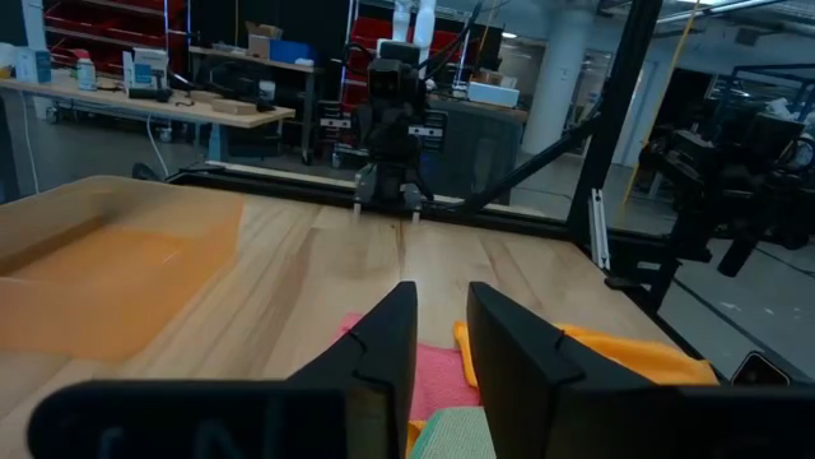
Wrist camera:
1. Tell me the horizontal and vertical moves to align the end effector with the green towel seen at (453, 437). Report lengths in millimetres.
Getting the TCP in line with the green towel seen at (453, 437) takes 15 mm right and 143 mm down.
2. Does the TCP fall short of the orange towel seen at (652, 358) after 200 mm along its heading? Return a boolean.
True
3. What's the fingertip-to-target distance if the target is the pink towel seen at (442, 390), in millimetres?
Straight-line range from the fingertips to the pink towel seen at (442, 390): 242 mm.
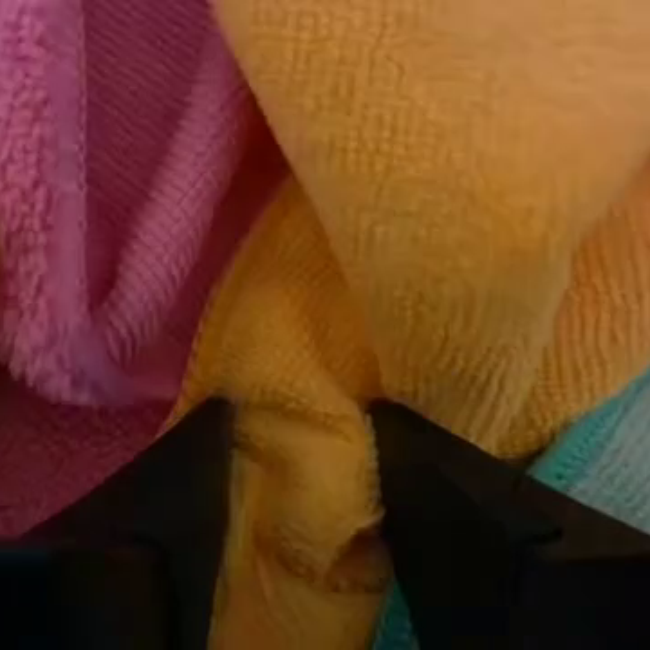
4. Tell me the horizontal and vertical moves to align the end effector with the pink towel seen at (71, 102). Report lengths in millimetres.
Getting the TCP in line with the pink towel seen at (71, 102) takes 41 mm left and 58 mm up.
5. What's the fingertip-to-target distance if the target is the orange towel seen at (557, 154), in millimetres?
Straight-line range from the fingertips to the orange towel seen at (557, 154): 62 mm.
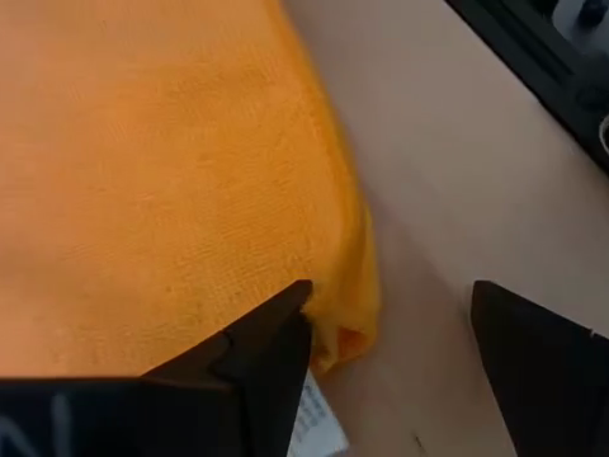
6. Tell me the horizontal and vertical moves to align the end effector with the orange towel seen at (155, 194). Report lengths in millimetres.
Getting the TCP in line with the orange towel takes 73 mm left and 24 mm up.
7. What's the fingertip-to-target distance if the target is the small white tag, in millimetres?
Straight-line range from the fingertips to the small white tag: 41 mm.
